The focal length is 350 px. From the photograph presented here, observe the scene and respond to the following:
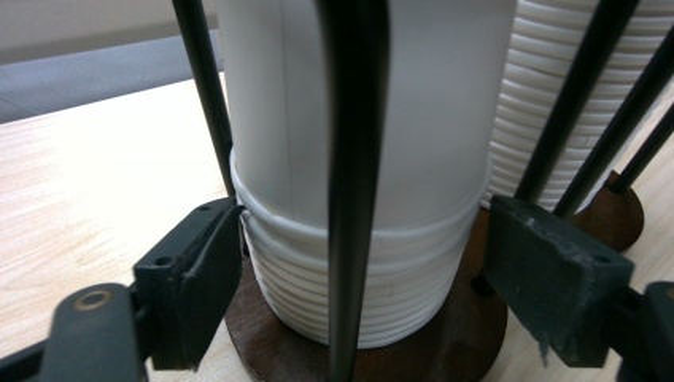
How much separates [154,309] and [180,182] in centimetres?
13.1

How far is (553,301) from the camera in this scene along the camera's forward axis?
0.069 meters

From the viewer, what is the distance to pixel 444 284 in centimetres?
9.4

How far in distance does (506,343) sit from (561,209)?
50mm

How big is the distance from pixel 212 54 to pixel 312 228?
0.167 ft

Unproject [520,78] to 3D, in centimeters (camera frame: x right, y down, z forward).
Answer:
(6.4, -3.9, 12.0)

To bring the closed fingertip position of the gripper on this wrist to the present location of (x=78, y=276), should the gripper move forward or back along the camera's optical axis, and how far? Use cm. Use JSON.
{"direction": "forward", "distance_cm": 2.4}

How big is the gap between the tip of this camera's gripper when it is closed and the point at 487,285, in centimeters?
5.0

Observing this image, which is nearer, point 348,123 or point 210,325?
point 348,123

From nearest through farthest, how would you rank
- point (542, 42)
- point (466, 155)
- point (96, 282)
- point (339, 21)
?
point (339, 21)
point (466, 155)
point (542, 42)
point (96, 282)

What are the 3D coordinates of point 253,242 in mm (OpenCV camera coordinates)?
(-20, 12, 83)

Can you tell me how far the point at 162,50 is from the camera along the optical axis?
1.215 m

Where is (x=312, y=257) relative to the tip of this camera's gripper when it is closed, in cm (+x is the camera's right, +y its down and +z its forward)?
(-1.5, 0.6, -4.3)

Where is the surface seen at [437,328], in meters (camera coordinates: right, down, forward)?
(0.033, 0.045, 0.113)

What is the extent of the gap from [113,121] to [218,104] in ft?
0.584

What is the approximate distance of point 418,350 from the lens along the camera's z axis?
0.353ft

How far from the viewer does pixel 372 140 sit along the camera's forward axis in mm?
34

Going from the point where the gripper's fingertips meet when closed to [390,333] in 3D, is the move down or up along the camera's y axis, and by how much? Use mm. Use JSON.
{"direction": "down", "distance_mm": 35}

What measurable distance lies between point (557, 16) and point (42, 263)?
211 mm

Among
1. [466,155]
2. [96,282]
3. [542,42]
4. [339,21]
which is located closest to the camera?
[339,21]

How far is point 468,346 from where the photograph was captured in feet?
0.358

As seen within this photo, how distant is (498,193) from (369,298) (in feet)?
0.274

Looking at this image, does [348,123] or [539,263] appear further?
[539,263]

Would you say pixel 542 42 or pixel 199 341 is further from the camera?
pixel 542 42

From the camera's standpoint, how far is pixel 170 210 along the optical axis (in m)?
0.165

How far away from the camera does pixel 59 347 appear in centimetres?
4.8

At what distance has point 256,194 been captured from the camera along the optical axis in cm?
7.2
